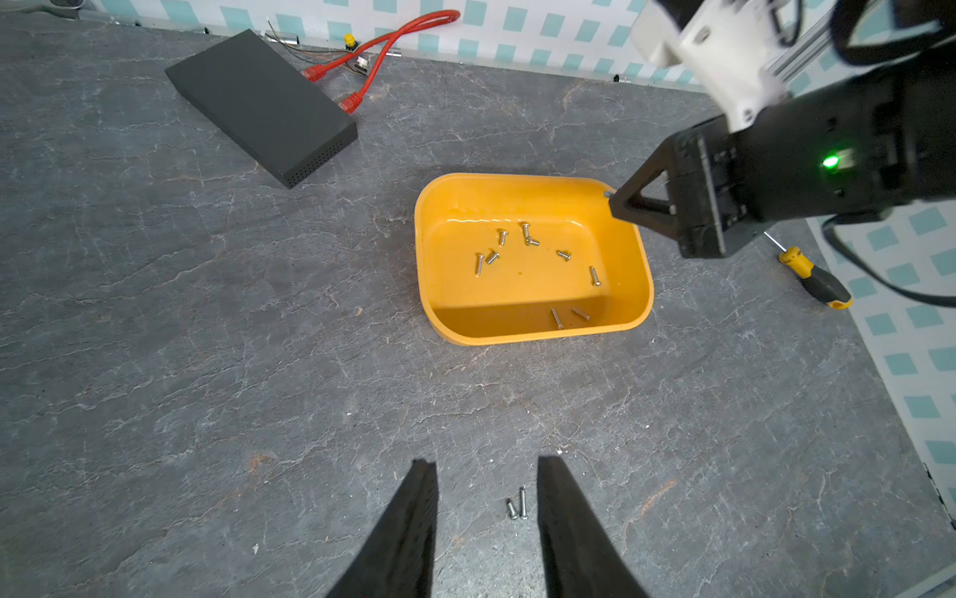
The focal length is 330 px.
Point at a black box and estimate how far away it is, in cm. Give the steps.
Pixel: (250, 92)
Edges: (231, 138), (293, 67)
Apparent size = √((293 − 231)² + (138 − 67)²) = 94 px
Physical size ≈ 10.5 cm
Distance from the camera = focal length × physical size / apparent size = 330 × 10.5 / 94 = 36.9 cm
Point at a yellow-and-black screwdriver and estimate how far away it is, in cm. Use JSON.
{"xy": [818, 281], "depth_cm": 48.9}
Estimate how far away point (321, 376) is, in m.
0.307
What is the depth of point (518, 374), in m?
0.354
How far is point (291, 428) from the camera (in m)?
0.289
